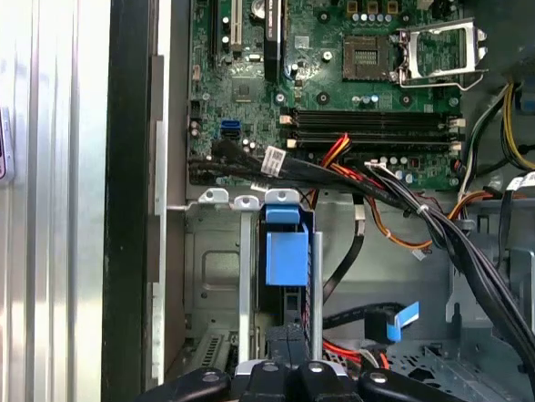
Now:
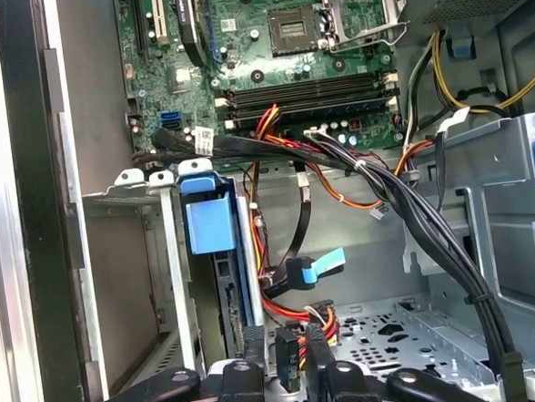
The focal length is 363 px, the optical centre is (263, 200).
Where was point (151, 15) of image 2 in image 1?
[228, 20]
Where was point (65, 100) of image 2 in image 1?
[164, 109]
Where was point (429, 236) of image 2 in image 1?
[490, 296]
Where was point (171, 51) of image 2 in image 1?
[241, 59]
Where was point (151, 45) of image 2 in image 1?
[222, 49]
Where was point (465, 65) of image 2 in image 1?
[529, 119]
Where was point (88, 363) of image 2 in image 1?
[148, 379]
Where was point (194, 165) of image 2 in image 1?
[281, 195]
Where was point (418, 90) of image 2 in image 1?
[481, 138]
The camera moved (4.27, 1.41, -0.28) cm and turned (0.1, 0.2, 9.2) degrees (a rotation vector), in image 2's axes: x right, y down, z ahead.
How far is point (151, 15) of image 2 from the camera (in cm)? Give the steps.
In image 1: (228, 20)
Lens distortion: small
Without the rotation = (228, 20) rotated by (-0.1, -0.2, -9.2) degrees = (198, 29)
Parallax in x = 198 - 151 = 47 px
Pixels from centre = 198 - 263 = -65 px
Depth = (focal length * move right - pixels from centre * move ahead) / parallax = (363 * 4.27 - (-65) * (-0.28)) / 47 = (1550.01 - 18.2) / 47 = 1531.81 / 47 = 32.6 cm
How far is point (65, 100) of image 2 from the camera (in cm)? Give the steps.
In image 1: (164, 109)
Lens distortion: small
Without the rotation = (164, 109) rotated by (-0.1, -0.2, -9.2) degrees = (149, 127)
Parallax in x = 149 - 65 = 84 px
Pixels from centre = 149 - 263 = -114 px
Depth = (focal length * move right - pixels from centre * move ahead) / parallax = (363 * 4.27 - (-114) * (-0.28)) / 84 = (1550.01 - 31.92) / 84 = 1518.09 / 84 = 18.1 cm
